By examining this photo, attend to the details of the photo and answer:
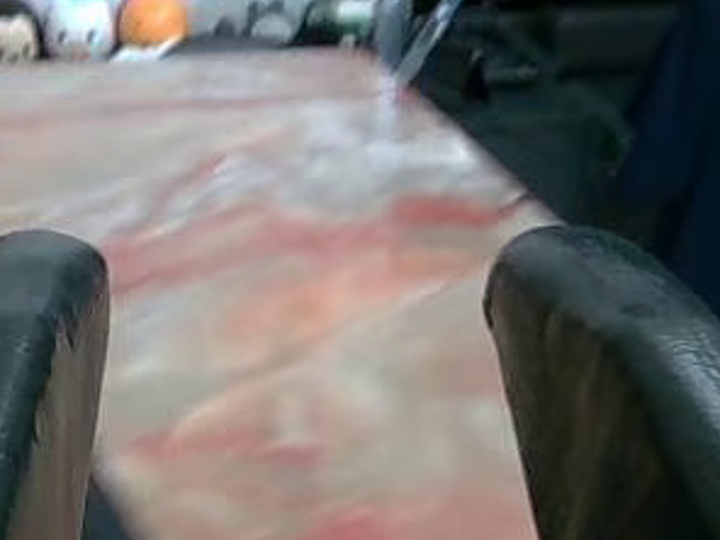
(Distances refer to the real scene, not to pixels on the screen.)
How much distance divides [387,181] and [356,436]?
0.248 metres

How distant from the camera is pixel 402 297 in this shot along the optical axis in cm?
44.6

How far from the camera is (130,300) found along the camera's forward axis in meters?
0.434

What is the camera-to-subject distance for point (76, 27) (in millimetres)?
1293

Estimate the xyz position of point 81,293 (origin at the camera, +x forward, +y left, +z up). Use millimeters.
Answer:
(89, 26, -2)

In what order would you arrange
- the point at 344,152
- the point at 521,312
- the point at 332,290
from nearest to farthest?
the point at 521,312 < the point at 332,290 < the point at 344,152

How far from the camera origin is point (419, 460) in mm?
343

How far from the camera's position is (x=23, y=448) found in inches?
2.46

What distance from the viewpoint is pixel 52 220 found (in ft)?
1.673

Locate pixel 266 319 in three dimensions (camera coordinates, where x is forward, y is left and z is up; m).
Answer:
(0.425, 0.040, -0.021)

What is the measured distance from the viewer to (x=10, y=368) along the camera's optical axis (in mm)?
68

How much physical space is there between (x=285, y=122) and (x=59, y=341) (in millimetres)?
603

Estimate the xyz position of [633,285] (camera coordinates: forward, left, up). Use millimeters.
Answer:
(86, -23, -1)

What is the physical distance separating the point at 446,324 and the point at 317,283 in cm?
6.5

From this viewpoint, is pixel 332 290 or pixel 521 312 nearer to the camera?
pixel 521 312

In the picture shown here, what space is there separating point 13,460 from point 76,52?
133.1 centimetres

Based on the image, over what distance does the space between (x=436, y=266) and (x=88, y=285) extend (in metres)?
0.389

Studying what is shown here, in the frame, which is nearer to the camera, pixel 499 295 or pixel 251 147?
pixel 499 295

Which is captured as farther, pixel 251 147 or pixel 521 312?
pixel 251 147

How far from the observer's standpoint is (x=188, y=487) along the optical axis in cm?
32.4

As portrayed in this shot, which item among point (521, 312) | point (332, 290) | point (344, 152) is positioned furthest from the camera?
point (344, 152)

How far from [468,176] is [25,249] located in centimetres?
50.4

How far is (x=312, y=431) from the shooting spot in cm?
35.5
